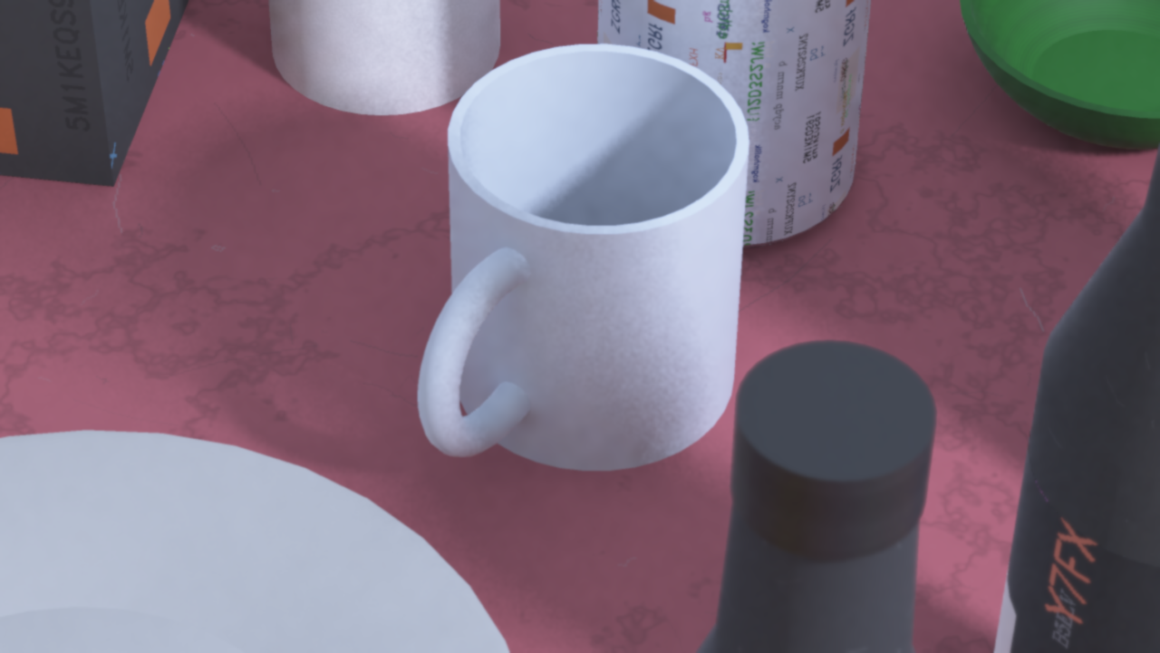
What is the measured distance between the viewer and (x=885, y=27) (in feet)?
2.90

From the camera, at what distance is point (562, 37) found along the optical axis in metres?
0.88

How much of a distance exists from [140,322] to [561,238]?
14.8cm

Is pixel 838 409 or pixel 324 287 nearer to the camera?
pixel 838 409

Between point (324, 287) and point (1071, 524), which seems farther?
point (324, 287)

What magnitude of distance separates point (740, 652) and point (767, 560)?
0.076 feet

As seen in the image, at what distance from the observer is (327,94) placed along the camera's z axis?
0.85 m

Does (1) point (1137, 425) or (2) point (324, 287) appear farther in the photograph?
(2) point (324, 287)

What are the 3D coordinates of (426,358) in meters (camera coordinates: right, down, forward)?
(-0.037, 0.008, 0.691)

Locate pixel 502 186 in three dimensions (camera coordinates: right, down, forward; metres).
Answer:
(-0.020, -0.037, 0.760)

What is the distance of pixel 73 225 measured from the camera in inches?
32.03

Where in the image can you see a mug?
(582,299)

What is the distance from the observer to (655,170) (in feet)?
2.51

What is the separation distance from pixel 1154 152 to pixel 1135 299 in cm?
30.6

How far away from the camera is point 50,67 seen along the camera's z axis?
0.80 m

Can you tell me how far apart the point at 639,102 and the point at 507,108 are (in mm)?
35

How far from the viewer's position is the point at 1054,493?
576 mm

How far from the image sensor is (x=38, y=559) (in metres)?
0.71
